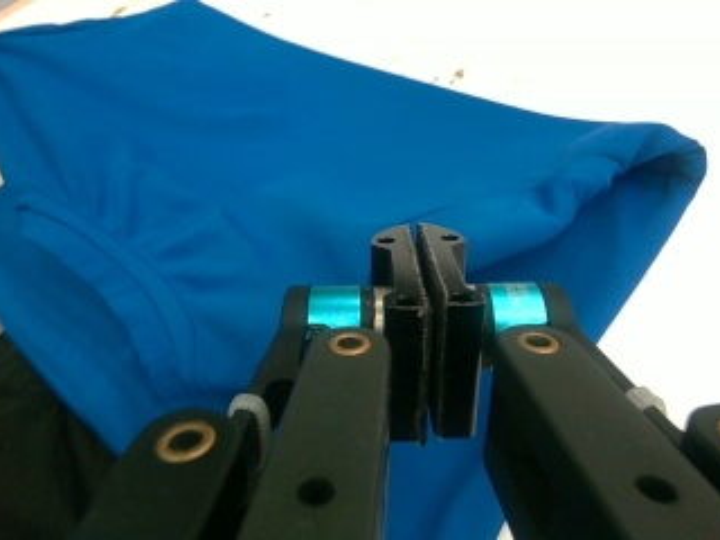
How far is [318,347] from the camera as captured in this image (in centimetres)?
7.4

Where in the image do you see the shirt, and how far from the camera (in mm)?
(282,136), 271 mm

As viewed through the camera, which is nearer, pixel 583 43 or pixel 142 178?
pixel 142 178

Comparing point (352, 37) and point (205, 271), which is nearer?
point (205, 271)

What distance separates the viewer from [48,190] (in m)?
0.239

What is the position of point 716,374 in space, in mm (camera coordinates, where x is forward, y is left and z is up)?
(157, -116, -34)

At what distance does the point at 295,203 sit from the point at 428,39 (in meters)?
0.154

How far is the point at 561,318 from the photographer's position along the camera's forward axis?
0.086 meters

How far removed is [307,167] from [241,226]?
0.157 feet

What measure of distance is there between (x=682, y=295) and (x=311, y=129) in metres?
0.193

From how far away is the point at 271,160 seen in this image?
10.21 inches

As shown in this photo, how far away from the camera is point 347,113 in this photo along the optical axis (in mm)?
271

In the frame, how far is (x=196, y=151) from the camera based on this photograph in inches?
10.38

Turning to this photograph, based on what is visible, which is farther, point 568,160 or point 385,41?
point 385,41

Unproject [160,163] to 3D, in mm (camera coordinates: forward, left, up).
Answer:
(256, 104, 56)

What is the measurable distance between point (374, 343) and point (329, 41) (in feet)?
0.999

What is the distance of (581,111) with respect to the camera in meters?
0.239

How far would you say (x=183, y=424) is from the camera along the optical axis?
0.060 metres
